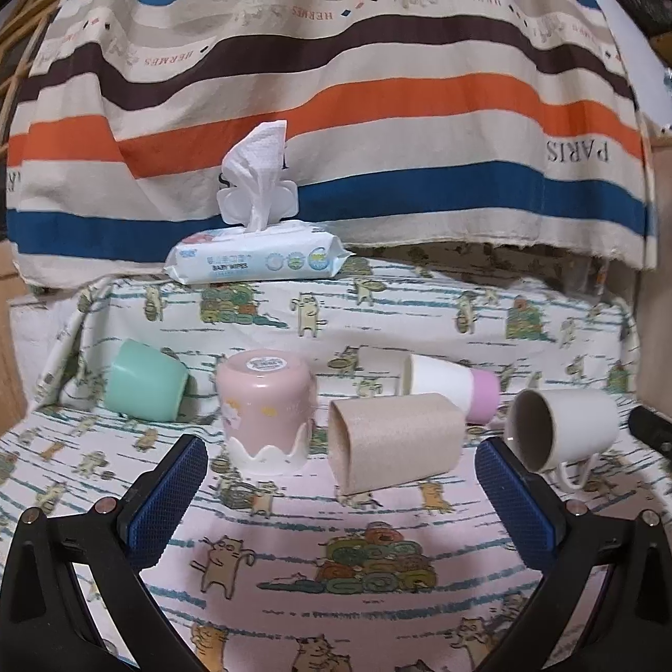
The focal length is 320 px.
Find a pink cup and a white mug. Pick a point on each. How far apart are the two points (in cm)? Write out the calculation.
Pink cup: pixel (264, 388), depth ≈ 23.8 cm
White mug: pixel (589, 430), depth ≈ 21.9 cm
Gap across the image ≈ 29.2 cm
Depth gap = 23.8 − 21.9 = 1.9 cm
Straight-line distance = √(gap across the image² + depth gap²) = √(29.2² + 1.9²) = 29.3 cm
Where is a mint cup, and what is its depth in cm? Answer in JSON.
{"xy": [147, 381], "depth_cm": 30.8}
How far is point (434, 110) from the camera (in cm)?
33.0
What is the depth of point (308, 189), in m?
0.404
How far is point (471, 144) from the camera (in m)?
0.331
